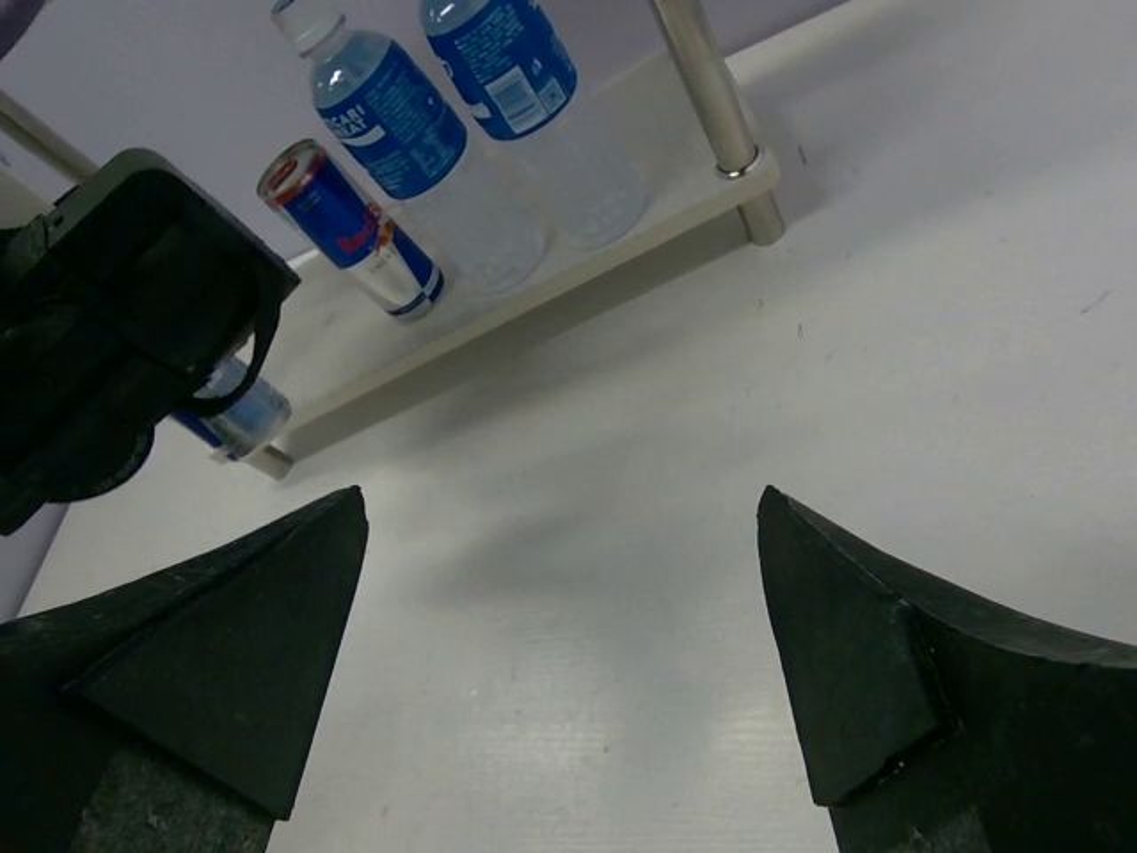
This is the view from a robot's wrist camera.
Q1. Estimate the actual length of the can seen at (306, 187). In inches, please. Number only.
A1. 5.5

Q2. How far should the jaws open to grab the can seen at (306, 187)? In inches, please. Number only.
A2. 1.9

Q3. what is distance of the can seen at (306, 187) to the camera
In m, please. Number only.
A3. 0.434

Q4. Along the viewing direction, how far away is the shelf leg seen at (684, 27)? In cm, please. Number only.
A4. 36.3

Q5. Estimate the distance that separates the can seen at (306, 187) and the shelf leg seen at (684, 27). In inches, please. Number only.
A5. 9.6

